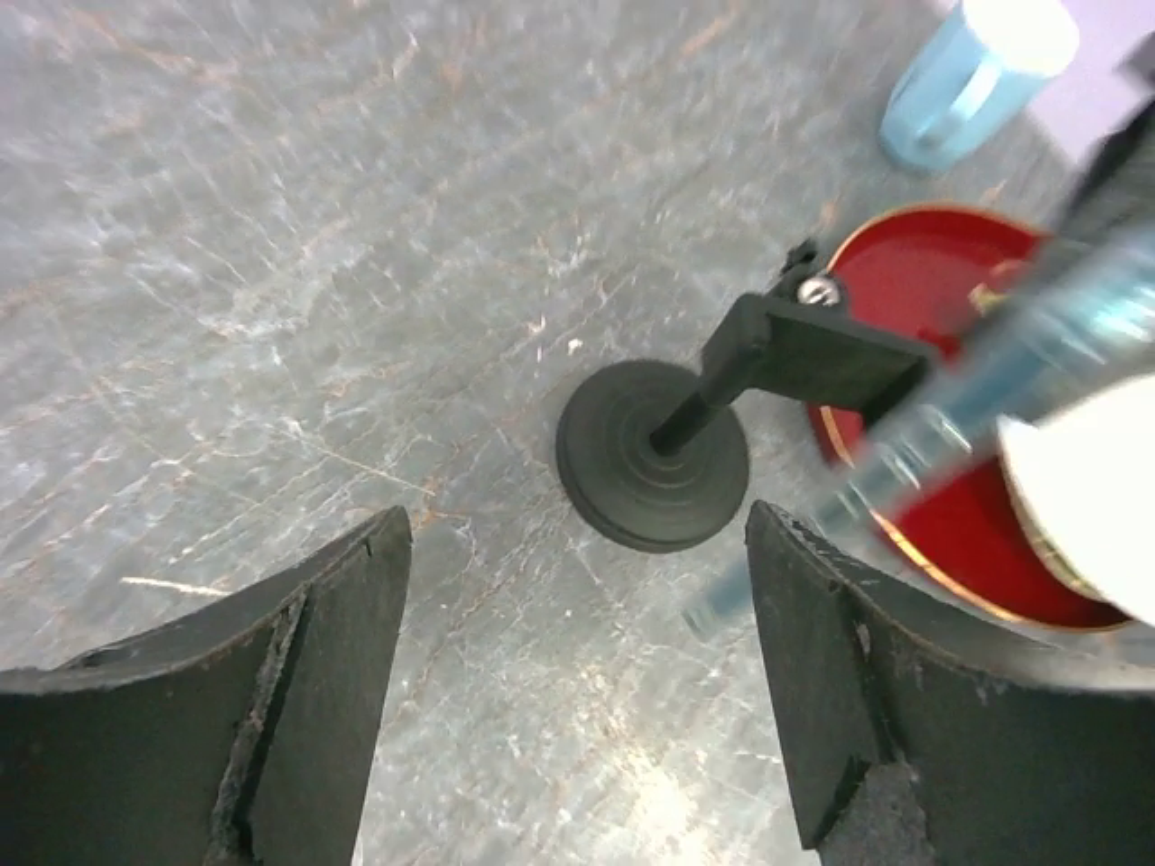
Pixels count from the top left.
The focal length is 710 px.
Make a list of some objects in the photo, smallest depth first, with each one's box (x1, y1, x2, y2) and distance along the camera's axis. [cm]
- black round stand: [556, 361, 749, 552], 38.1 cm
- white bowl: [998, 375, 1155, 624], 41.8 cm
- light blue mug: [881, 0, 1079, 173], 44.8 cm
- red plate: [808, 204, 1128, 630], 51.1 cm

